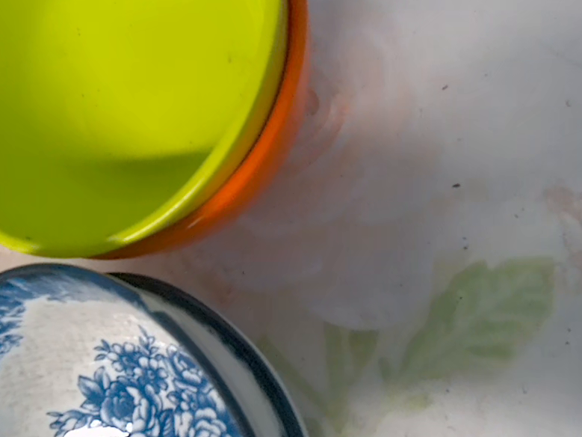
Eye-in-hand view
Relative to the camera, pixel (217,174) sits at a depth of 0.114 metres.
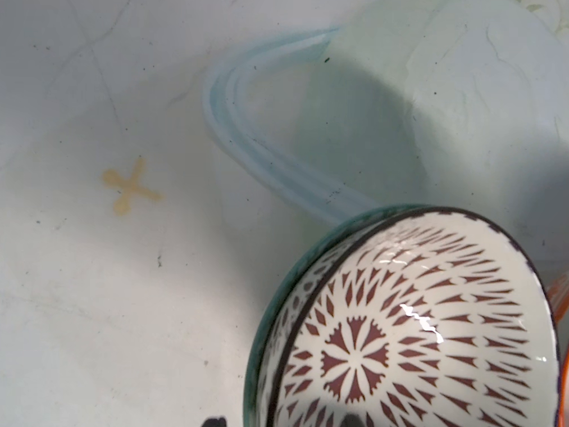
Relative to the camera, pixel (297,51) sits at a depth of 0.176 metres.
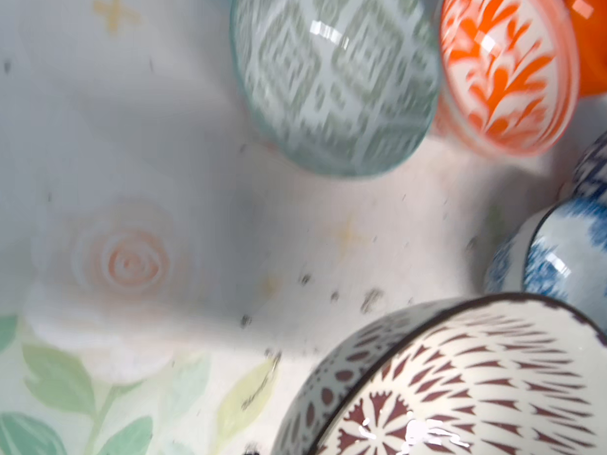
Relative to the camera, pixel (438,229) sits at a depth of 0.266 metres.
